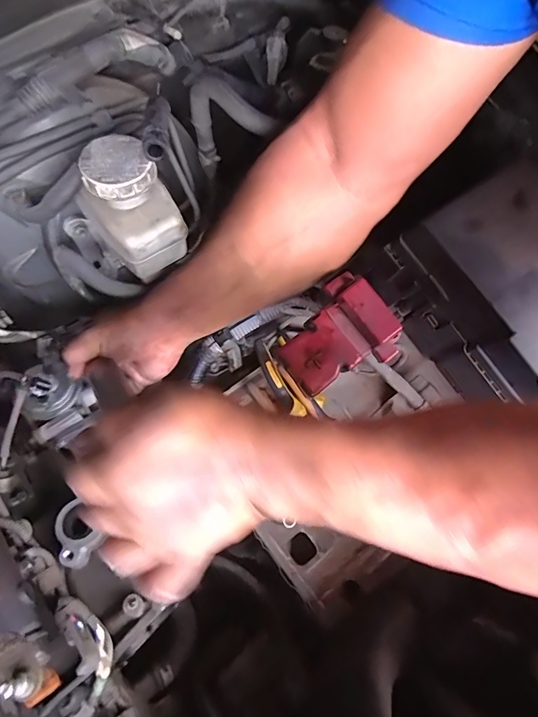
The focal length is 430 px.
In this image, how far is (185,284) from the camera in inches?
15.65

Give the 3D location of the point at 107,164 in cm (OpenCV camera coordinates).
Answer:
(-12.4, -14.9, 32.9)

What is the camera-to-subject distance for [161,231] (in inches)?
13.91

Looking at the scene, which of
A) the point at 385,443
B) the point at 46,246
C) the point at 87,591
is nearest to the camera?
the point at 385,443

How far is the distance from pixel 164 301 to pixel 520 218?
0.321 meters

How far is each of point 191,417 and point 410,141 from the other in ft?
0.746

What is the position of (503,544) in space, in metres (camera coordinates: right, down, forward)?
(0.109, 0.086, 0.199)

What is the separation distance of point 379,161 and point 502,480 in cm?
22.1

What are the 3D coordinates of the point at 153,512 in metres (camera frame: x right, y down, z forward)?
(-0.062, 0.083, 0.231)

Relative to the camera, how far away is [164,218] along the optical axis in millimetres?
354

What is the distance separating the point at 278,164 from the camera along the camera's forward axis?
32.7cm

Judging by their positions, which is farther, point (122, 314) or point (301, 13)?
point (301, 13)

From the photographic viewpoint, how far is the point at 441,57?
0.795 feet

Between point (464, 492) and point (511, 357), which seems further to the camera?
point (511, 357)

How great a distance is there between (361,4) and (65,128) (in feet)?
1.232

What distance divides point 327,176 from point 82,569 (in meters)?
0.402

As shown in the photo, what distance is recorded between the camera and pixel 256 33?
0.490m

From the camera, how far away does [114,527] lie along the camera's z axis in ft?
0.812

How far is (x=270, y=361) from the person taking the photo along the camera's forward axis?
52.9 cm

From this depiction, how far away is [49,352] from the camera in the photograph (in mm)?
430

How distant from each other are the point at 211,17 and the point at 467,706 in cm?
70.5

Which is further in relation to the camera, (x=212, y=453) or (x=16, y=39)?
(x=16, y=39)

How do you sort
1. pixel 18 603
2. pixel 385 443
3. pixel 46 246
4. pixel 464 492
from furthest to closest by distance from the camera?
pixel 46 246
pixel 18 603
pixel 385 443
pixel 464 492
